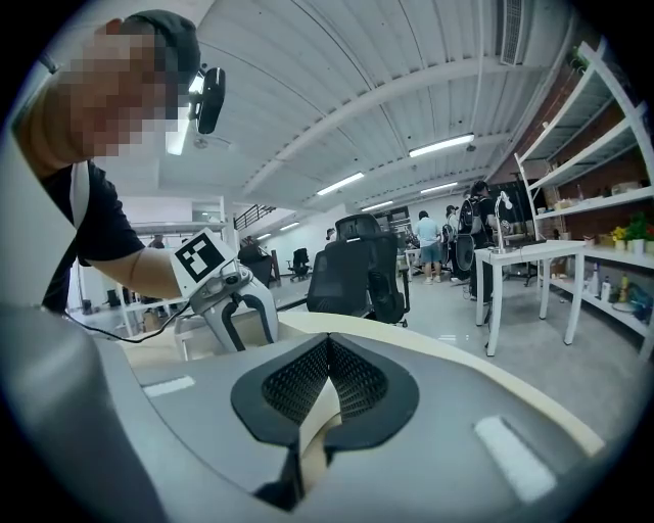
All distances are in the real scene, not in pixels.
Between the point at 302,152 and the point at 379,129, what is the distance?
1413 mm

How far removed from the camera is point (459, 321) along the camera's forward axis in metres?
1.345

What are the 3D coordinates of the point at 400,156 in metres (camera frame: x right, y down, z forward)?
(1.603, -2.259, 2.950)

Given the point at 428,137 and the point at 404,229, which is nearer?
the point at 428,137

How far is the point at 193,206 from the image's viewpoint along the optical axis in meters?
6.029

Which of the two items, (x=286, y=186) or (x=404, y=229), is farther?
(x=404, y=229)

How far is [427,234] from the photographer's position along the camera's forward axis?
280.6 cm

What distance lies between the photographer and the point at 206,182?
261.0 centimetres

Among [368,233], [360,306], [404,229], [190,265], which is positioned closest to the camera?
[190,265]

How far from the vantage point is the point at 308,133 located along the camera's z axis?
1.967 m

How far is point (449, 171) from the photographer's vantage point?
355.2cm

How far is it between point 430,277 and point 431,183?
10.534ft

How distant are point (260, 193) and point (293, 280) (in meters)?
2.788

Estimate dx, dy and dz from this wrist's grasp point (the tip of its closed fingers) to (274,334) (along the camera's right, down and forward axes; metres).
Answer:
(-0.073, 0.061, 0.098)

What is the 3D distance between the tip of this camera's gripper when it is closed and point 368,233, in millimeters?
933

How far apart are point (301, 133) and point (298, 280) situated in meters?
3.985

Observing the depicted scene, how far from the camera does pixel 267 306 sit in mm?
216

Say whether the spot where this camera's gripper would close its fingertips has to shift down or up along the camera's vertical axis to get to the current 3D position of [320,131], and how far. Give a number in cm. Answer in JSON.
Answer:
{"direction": "up", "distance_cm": 185.5}

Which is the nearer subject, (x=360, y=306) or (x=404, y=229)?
(x=360, y=306)

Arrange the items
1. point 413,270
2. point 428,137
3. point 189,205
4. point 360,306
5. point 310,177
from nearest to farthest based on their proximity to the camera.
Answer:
point 360,306 < point 428,137 < point 310,177 < point 413,270 < point 189,205

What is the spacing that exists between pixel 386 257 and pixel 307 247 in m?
4.009

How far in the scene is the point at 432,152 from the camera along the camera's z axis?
102.57 inches

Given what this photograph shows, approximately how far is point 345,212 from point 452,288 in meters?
3.250

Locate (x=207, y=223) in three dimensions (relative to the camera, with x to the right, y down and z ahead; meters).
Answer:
(-2.268, -0.629, 2.427)

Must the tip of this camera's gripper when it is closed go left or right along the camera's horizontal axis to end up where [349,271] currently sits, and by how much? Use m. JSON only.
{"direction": "right", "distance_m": 0.125}

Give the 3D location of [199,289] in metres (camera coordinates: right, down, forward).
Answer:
(-0.174, 0.044, 0.170)

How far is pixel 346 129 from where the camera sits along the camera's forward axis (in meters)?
2.055
